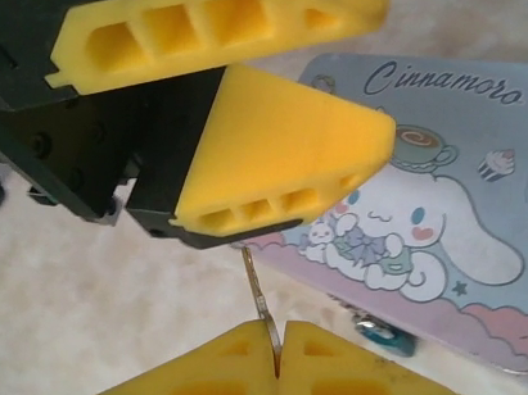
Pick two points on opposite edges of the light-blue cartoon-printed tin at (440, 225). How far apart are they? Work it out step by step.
Real size ≈ 12.9 cm
Edges: (406, 331), (493, 62)
Size in the image = √((493 − 406)² + (331 − 62)²) = 283 px
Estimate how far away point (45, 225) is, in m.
0.533
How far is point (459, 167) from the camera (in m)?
0.221
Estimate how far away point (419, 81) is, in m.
0.255
